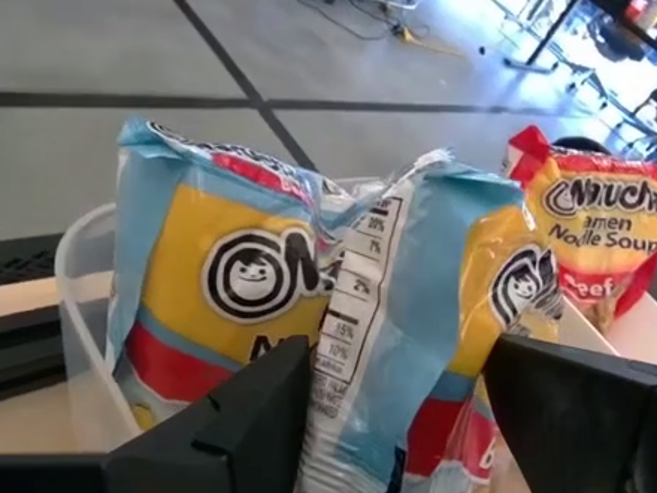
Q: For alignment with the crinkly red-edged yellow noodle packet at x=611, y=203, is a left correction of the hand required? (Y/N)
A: N
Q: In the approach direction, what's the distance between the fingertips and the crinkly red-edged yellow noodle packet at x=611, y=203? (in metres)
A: Estimated 0.152 metres.
